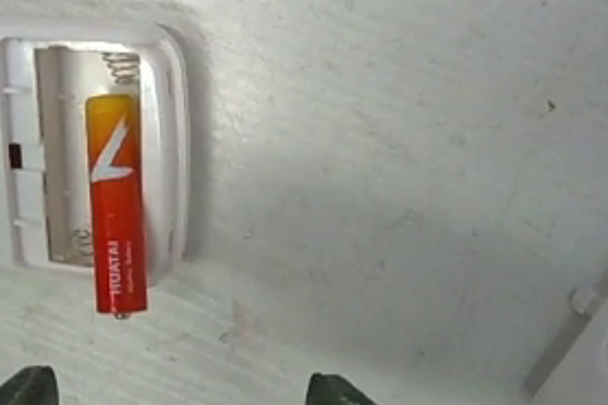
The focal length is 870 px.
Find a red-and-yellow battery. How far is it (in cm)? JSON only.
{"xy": [114, 117], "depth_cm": 16.6}
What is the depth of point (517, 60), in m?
0.153
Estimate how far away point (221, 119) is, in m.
0.175
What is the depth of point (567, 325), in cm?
16.9
